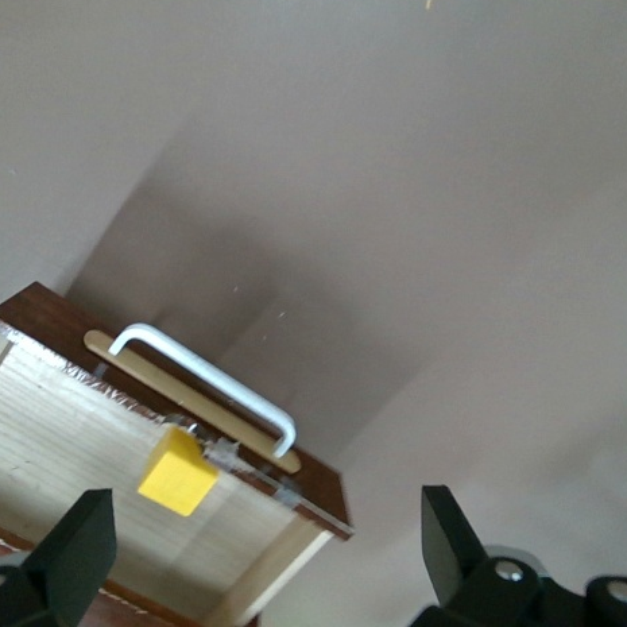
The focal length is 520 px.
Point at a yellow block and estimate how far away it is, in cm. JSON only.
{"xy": [178, 479], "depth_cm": 41.9}
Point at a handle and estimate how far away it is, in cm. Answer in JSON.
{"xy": [144, 333], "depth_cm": 39.6}
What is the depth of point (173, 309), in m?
0.543
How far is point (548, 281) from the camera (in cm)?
53.7
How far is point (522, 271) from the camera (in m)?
0.532
